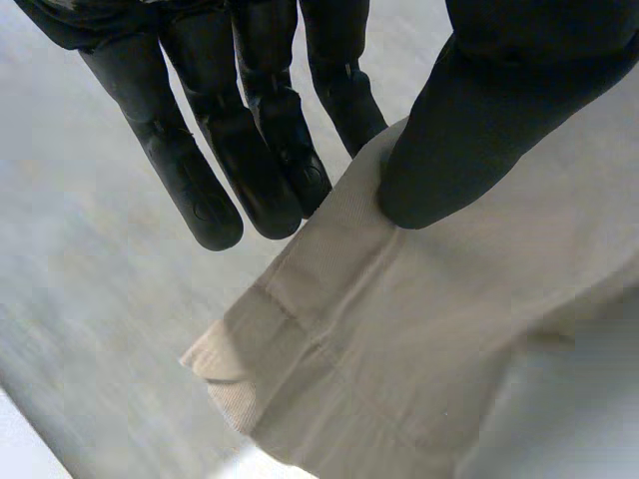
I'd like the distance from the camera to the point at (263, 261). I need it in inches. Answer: 26.2 in.
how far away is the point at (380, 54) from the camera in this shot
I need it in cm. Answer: 72.4 cm.
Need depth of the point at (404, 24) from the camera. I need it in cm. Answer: 73.5 cm.
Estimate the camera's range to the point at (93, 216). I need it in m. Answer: 0.633 m.
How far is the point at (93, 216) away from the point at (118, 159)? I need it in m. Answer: 0.102 m.
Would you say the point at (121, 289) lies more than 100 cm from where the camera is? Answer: No.
